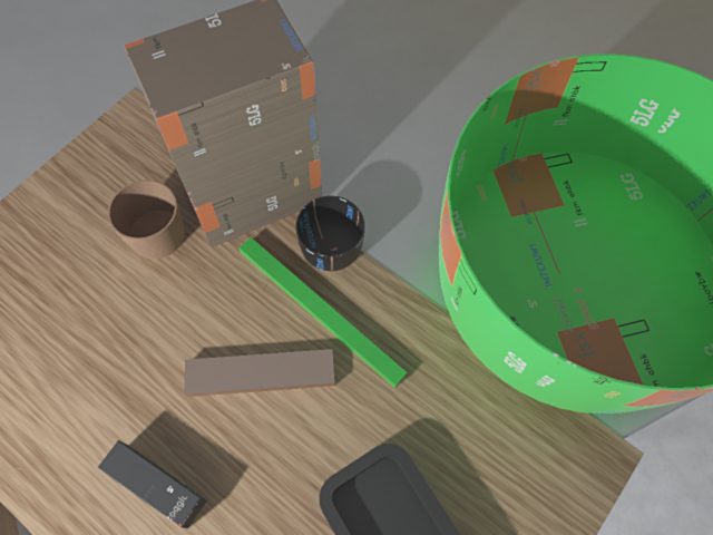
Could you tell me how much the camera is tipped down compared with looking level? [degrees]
~66°
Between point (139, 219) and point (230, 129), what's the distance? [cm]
~16.2 cm
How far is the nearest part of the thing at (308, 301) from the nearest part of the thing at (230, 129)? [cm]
~0.9 cm
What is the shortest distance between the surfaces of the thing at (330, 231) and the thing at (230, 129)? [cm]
~1.1 cm
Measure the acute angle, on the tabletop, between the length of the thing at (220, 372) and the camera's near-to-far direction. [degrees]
~84°
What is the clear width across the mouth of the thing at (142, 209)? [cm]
~4.8 cm
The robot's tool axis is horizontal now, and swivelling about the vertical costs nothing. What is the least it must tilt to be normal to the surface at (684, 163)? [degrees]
~6°
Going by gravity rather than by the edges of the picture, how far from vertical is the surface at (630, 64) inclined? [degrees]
~1°
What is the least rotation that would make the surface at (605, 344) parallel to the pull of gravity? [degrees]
~90°
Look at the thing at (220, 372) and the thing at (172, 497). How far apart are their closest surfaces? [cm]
~4.8 cm
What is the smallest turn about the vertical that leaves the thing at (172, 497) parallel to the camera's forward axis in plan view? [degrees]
~60°
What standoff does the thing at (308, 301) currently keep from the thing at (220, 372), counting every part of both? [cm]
~1.1 cm
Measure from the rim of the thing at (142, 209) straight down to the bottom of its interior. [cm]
~3.9 cm
